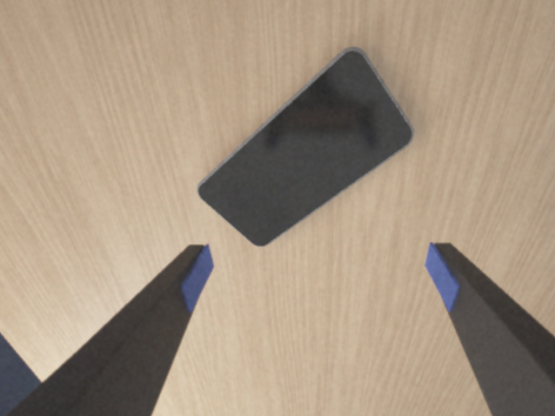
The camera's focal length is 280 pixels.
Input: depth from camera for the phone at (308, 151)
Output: Relative to the camera, the phone at (308, 151) sits at a depth of 0.18m.
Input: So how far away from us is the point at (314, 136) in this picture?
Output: The distance from the camera to the point at (314, 136) is 0.18m.
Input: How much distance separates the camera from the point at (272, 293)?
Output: From where the picture was taken, the point at (272, 293) is about 0.26m away.
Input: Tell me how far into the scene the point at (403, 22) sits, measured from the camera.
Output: The distance from the camera to the point at (403, 22) is 0.15m.
